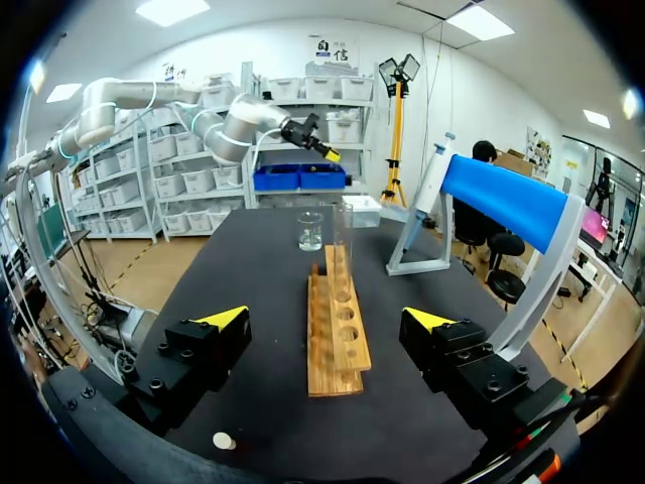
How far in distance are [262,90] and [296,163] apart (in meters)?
0.969

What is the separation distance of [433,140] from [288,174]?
1899mm

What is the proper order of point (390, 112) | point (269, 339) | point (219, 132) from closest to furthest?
point (269, 339)
point (219, 132)
point (390, 112)

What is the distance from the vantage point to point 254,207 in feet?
6.577

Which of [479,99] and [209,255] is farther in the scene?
[479,99]

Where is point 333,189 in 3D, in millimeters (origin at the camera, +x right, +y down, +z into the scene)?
(59, -434, 1926)

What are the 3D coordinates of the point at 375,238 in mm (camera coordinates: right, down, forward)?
(139, 6, 596)

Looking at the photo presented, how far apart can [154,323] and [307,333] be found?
300mm

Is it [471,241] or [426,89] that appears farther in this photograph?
[426,89]

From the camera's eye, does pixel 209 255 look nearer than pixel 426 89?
Yes

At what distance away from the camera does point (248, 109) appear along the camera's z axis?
46.5 cm

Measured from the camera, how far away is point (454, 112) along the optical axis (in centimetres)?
211.3

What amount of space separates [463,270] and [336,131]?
1.652 meters

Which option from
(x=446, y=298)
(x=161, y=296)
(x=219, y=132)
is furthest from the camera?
(x=161, y=296)

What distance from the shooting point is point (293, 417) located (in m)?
0.184

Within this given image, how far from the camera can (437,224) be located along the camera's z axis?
8.122 feet

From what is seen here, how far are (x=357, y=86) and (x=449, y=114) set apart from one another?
1.510 m

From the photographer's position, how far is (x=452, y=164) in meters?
0.299

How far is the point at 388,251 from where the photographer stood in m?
0.532

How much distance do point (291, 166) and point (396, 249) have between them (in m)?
2.031

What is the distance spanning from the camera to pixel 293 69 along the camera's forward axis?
181.3 centimetres

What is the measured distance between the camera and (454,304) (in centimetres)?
35.0

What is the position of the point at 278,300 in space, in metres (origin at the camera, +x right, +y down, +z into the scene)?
(-0.089, 0.120, 0.376)
